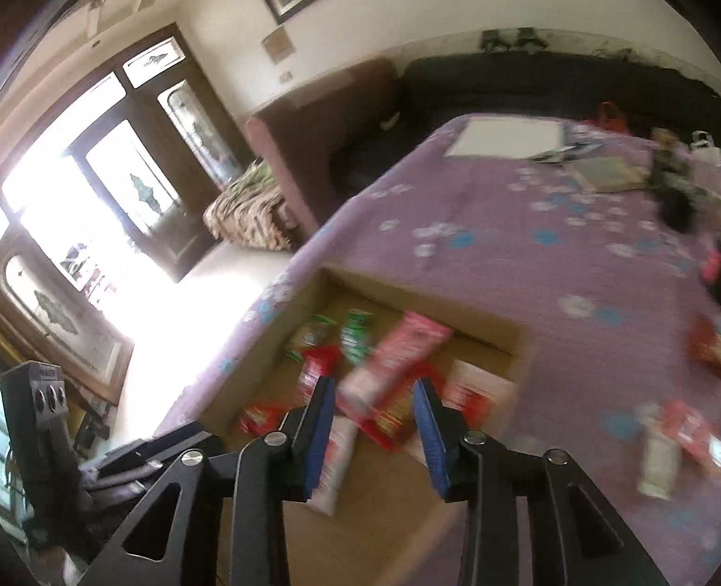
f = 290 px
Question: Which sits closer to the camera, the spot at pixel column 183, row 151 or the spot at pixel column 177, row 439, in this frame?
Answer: The spot at pixel column 177, row 439.

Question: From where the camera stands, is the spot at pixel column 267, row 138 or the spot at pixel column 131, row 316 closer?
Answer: The spot at pixel column 267, row 138.

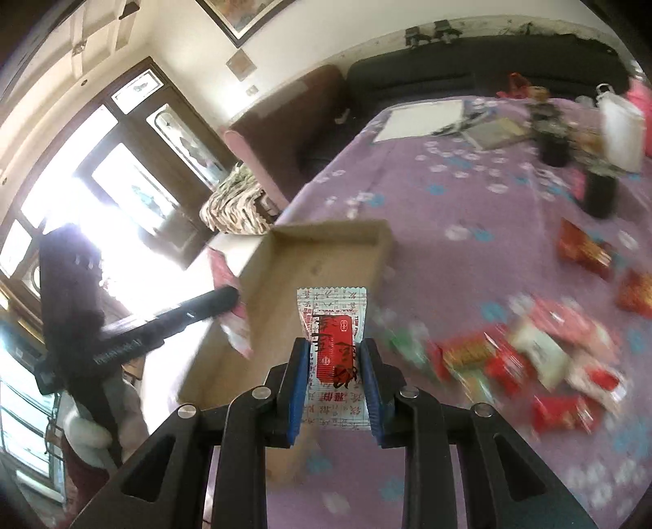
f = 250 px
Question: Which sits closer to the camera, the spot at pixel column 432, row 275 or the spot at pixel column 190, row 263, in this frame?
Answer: The spot at pixel column 432, row 275.

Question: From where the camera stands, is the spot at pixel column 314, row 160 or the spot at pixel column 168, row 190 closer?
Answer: The spot at pixel column 314, row 160.

